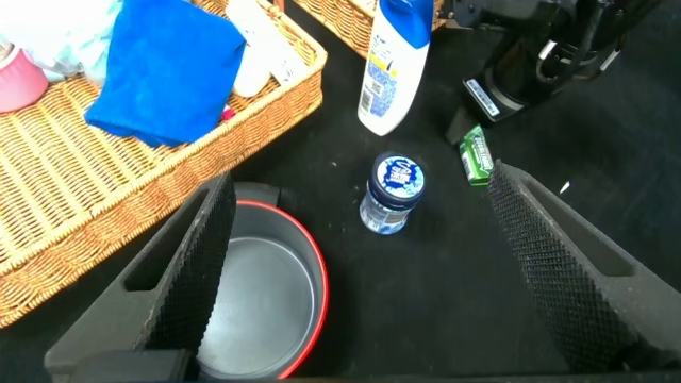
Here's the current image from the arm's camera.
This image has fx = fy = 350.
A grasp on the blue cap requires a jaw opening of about 1.7 in.
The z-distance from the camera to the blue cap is 11.3 in.
